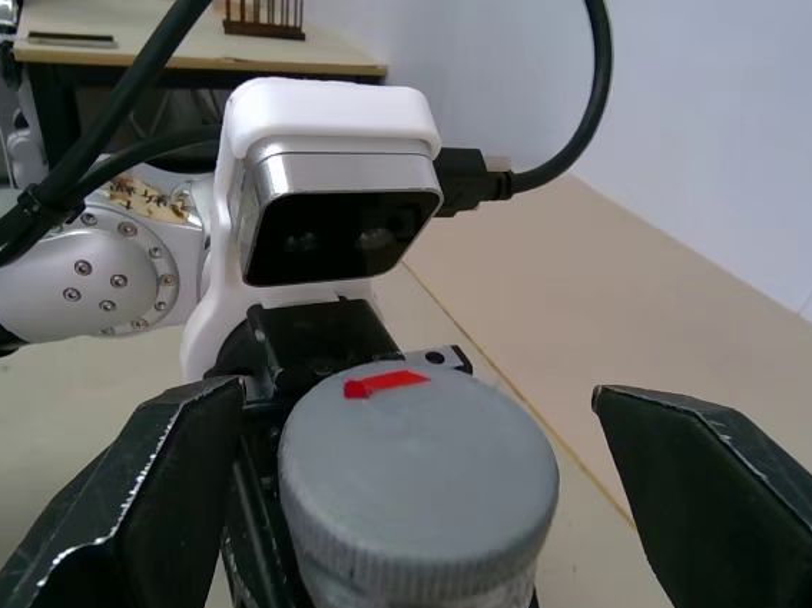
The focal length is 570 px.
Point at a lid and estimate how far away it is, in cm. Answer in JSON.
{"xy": [417, 464], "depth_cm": 9.1}
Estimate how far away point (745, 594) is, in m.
0.066
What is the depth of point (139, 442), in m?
0.068
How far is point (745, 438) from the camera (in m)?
0.070
